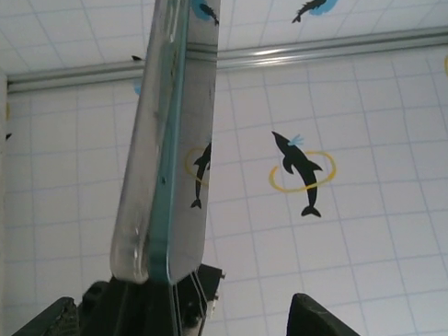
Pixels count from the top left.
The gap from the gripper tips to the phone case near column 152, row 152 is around 5.2 cm.
